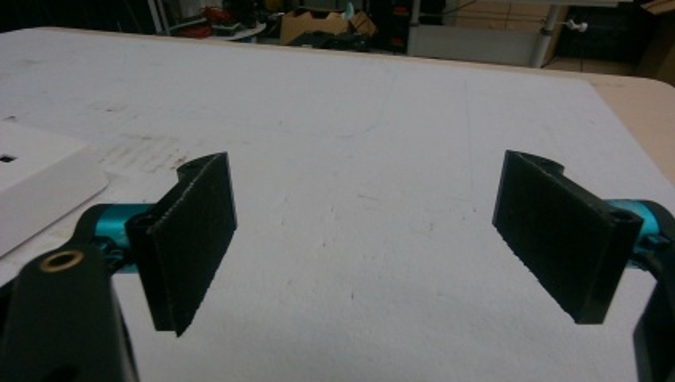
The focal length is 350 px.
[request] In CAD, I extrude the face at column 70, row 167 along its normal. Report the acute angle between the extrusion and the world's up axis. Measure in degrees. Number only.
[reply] 87
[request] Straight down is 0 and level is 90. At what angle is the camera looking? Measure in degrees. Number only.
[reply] 53
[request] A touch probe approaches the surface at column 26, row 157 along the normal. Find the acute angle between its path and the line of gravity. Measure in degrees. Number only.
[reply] 0
